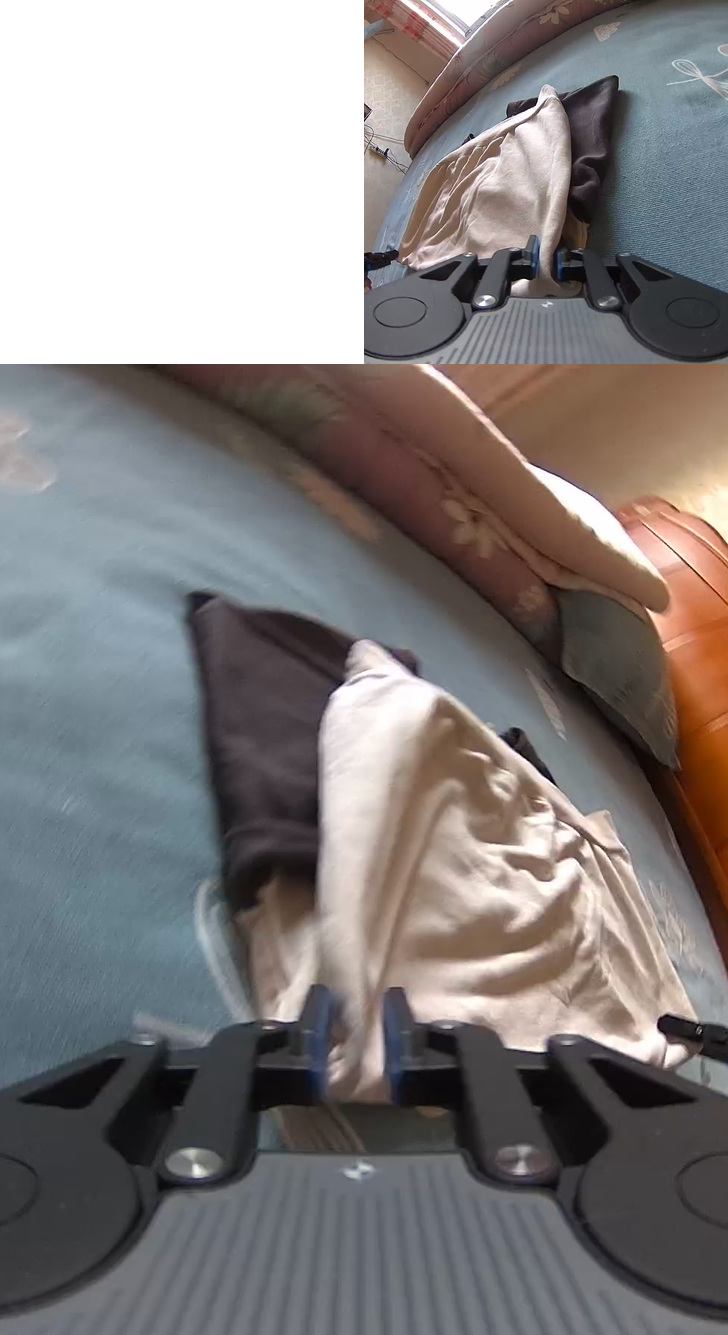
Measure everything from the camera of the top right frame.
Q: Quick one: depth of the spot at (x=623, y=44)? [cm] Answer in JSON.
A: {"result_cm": 29.0}
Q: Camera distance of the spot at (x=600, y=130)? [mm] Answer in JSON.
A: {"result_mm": 187}
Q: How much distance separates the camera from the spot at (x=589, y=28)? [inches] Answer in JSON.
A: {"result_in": 17.8}
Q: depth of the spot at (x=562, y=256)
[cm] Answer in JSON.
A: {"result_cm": 9.8}
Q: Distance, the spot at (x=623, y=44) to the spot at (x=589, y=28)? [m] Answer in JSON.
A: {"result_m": 0.244}
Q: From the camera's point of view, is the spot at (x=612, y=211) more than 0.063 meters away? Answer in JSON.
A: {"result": true}
